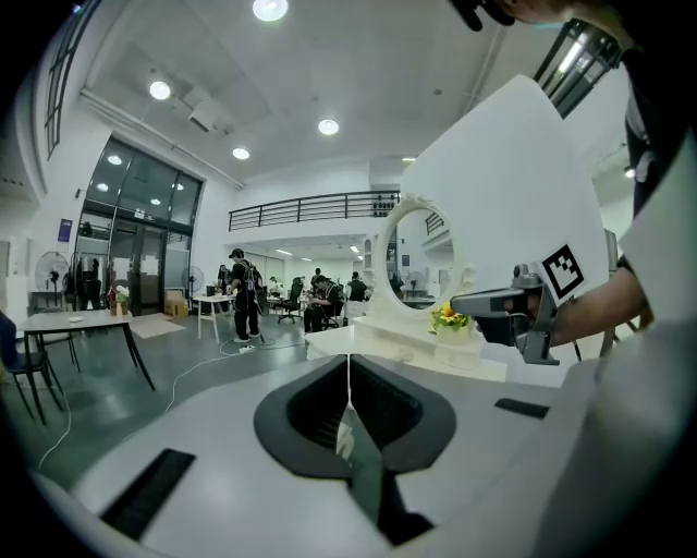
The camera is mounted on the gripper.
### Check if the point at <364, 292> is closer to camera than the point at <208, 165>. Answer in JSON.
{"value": true}

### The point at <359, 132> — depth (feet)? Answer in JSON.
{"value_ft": 13.0}

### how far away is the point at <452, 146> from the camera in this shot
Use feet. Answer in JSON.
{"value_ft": 3.9}

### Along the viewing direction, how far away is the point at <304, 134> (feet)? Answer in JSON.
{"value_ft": 13.4}

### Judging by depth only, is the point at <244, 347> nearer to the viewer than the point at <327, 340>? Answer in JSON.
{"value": false}

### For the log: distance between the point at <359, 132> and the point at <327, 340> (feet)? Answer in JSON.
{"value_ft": 18.1}

